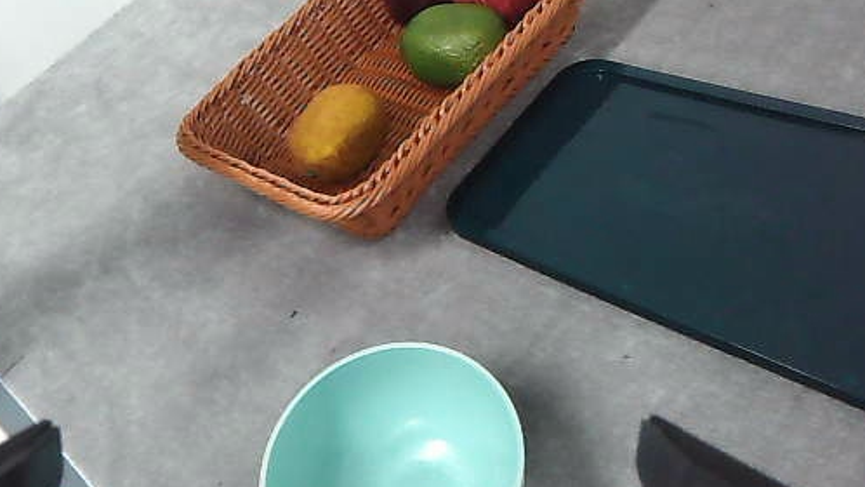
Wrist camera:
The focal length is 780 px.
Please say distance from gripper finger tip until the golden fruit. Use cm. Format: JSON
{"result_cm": 39.6}
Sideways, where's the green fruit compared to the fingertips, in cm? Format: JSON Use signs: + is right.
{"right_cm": 6.7}
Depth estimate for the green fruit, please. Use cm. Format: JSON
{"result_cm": 51.2}
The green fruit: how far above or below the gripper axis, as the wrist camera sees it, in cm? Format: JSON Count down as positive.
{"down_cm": -1.6}
